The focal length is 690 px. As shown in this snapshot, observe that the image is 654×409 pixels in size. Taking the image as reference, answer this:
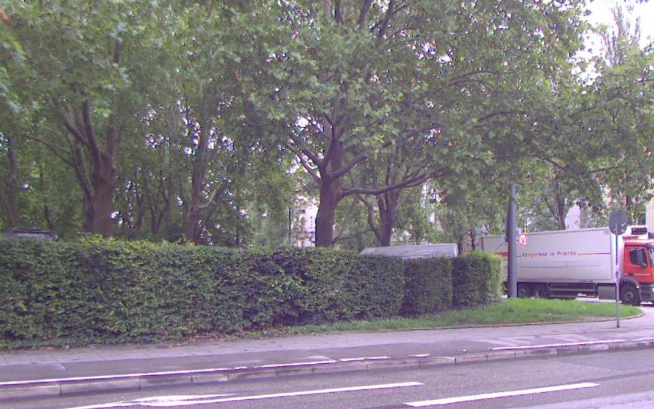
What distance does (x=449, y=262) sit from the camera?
74.7ft

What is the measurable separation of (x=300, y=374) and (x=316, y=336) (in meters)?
3.49

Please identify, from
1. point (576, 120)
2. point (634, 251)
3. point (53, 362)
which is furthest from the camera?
point (634, 251)

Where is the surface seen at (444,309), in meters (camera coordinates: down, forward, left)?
(2.88, 19.47, -3.33)

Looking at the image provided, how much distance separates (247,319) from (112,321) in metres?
2.99

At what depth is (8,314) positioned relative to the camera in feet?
38.5

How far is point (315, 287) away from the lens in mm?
15384

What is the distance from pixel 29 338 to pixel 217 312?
355 cm

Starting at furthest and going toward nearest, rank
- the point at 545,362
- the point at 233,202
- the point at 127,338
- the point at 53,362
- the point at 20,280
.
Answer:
the point at 233,202, the point at 127,338, the point at 20,280, the point at 545,362, the point at 53,362

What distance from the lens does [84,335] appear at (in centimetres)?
1234

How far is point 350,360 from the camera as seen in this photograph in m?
10.9

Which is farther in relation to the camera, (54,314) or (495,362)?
(54,314)

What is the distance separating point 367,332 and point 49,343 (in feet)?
20.0

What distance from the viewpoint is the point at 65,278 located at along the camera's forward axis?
40.9ft

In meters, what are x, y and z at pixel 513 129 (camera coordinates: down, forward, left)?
(-1.77, 17.29, -4.61)

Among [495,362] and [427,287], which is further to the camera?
[427,287]

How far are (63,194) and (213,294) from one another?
46102mm

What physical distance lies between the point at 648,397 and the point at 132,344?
8.35 m

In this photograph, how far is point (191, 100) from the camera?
1917 cm

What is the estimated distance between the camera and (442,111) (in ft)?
58.8

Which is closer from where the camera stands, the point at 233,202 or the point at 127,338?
the point at 127,338

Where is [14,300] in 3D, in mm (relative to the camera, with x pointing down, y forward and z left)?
(1651, 12421, 5580)

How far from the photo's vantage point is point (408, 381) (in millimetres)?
9256
